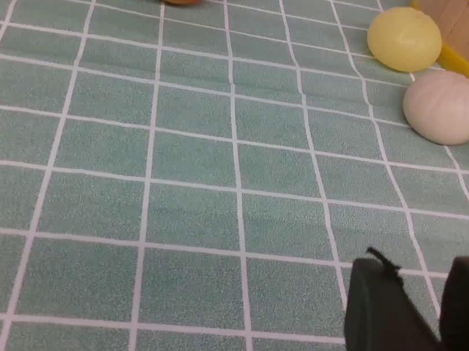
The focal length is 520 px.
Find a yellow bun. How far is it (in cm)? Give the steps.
Location: (404, 39)
Edges: (370, 22), (438, 56)
Span in pixels = √((438 - 370)² + (56 - 22)²) = 76 px
Real span ≈ 5.4 cm
Depth = focal length · real span / span in pixels = 520 · 5.4 / 76 = 36.9 cm
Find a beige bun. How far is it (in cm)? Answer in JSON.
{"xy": [445, 107], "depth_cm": 32.1}
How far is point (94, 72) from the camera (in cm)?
30.2
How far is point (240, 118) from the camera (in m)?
0.30
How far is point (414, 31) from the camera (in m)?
0.37
